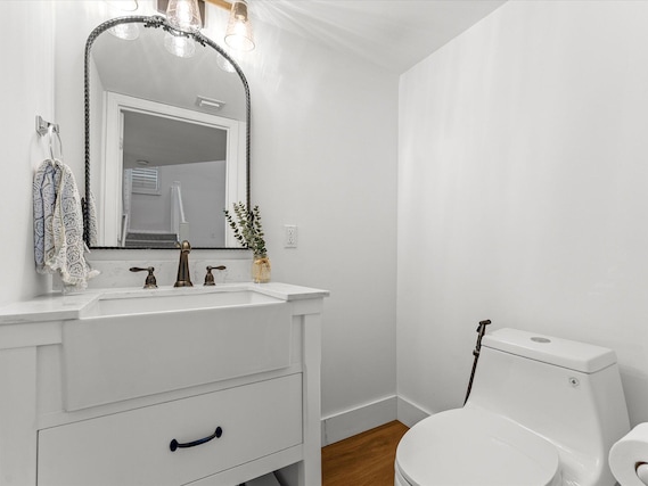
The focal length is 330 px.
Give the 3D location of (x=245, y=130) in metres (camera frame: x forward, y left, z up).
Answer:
(1.59, 0.37, 0.54)

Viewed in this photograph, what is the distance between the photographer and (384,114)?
206cm

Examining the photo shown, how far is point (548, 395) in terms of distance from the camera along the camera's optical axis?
3.60 ft

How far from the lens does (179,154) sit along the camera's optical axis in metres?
1.46

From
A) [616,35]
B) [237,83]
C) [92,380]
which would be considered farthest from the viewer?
[237,83]

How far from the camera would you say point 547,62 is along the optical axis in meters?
1.38

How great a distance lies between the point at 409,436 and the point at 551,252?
0.92 metres

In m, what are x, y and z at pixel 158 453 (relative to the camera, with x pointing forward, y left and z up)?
(0.92, 0.45, -0.58)

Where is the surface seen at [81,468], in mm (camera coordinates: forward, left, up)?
(836, 603, -560)

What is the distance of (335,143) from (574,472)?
1.66m

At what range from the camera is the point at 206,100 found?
5.00 feet

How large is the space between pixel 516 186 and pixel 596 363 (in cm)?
77

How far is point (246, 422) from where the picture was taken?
1055mm

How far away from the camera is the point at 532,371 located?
3.77ft

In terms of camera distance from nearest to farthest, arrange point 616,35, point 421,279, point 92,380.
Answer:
point 92,380
point 616,35
point 421,279

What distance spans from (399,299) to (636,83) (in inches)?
56.4

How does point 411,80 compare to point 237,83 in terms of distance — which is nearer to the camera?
point 237,83

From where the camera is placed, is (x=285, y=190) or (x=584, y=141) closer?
(x=584, y=141)

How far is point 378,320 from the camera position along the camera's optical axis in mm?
2010

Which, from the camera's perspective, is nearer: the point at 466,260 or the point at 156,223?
the point at 156,223

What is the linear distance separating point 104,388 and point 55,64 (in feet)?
3.82

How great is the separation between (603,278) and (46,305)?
5.81ft

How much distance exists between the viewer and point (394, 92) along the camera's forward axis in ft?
6.94
